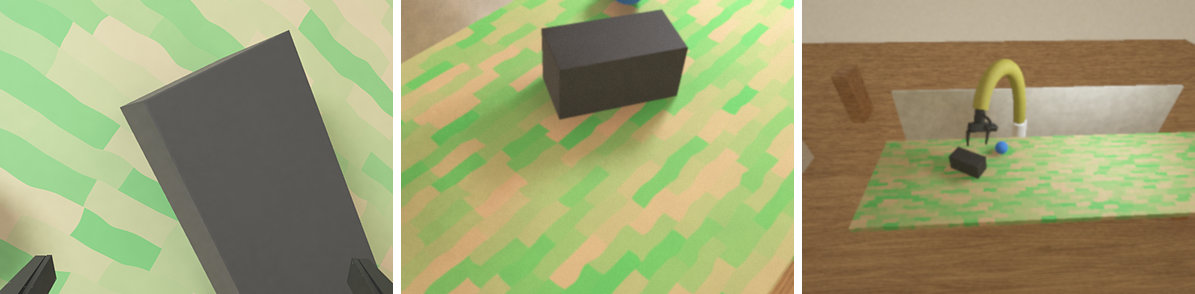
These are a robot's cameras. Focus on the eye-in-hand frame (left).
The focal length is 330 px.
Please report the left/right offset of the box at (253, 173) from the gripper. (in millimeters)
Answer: Right 25mm
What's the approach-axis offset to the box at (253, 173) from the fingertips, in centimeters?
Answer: 5.3cm
